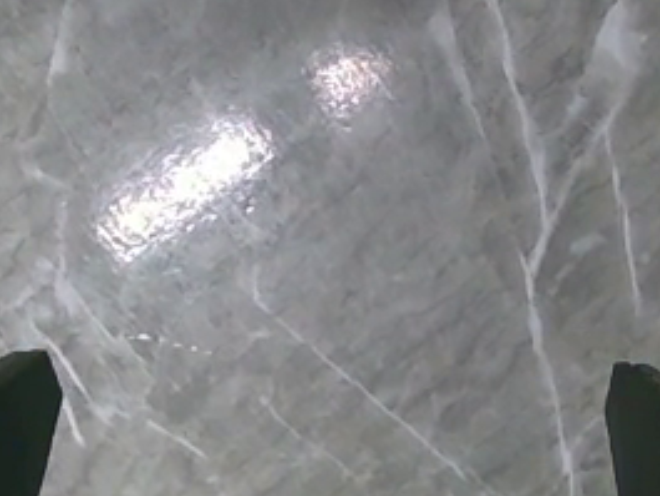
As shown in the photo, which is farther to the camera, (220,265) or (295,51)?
(220,265)

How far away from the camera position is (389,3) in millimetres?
227

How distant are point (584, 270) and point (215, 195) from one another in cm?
10.3

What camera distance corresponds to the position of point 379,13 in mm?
228

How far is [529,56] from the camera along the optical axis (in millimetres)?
237

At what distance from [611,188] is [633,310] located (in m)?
0.041

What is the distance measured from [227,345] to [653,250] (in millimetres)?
120

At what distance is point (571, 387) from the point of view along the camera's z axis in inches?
11.26

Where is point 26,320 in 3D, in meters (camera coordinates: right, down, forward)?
(-0.078, 0.019, 0.254)

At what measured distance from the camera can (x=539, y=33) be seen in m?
0.234

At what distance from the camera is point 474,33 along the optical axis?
0.763 feet

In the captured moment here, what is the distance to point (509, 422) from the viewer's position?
0.289m

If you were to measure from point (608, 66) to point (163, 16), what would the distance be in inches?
4.28

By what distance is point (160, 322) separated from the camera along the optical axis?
259mm

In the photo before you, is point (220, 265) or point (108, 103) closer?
point (108, 103)

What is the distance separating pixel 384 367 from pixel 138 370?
6.8cm

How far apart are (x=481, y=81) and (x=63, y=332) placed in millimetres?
125

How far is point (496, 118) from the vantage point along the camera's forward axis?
0.244 meters

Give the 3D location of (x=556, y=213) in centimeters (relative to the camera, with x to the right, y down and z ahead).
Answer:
(6.0, -0.9, 25.8)

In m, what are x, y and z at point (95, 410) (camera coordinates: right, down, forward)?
(-0.064, 0.044, 0.269)
